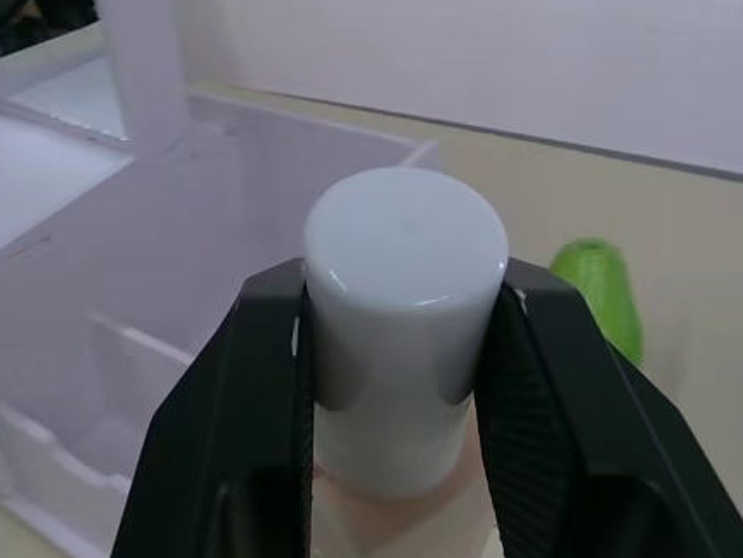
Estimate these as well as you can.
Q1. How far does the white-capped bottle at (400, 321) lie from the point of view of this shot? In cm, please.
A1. 7.6cm

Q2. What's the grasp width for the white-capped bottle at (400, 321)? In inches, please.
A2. 0.8in

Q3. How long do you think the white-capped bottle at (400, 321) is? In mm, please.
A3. 48mm

